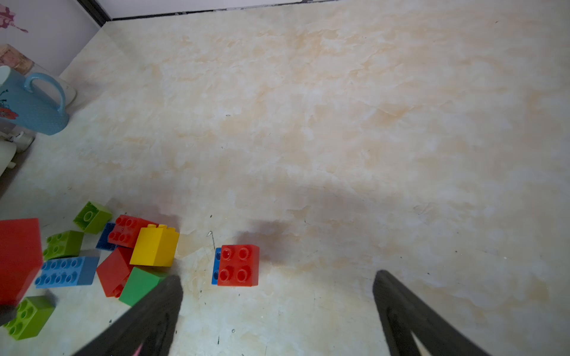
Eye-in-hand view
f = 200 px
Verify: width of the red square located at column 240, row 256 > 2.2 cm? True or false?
True.
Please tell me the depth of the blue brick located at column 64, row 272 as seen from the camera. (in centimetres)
25.2
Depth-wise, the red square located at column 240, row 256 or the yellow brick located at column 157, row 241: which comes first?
red square
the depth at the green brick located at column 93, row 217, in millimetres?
280
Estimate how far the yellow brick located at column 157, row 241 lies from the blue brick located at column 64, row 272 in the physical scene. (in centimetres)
13.9
